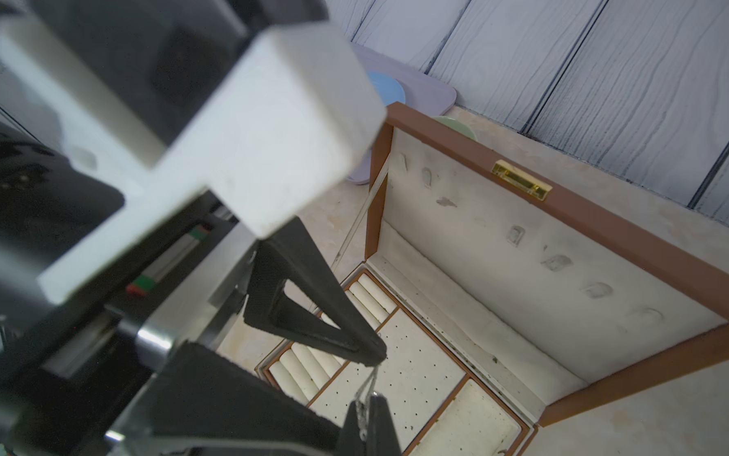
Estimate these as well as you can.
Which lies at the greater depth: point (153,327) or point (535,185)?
Point (535,185)
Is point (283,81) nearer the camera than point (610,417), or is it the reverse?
Point (283,81)
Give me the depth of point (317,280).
Approx. 0.112 m
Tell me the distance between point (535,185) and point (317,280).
Approx. 0.135 m
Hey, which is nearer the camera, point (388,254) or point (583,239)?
Point (583,239)
